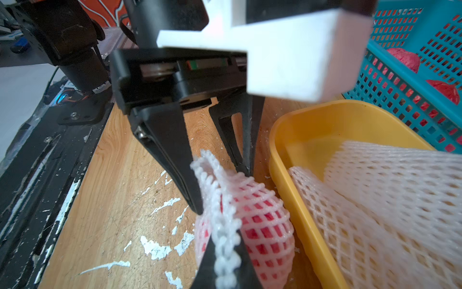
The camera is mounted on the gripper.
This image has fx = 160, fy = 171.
The three-part move needed to put the fingertips on the blue basket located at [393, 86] is 8.4 in to the right, 2.1 in up and 6.0 in forward.
For the fingers to line up with the yellow tray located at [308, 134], the hand should shift 4.8 in to the right.
Looking down the gripper's axis, the fingertips are behind the yellow tray by 6.2 in.
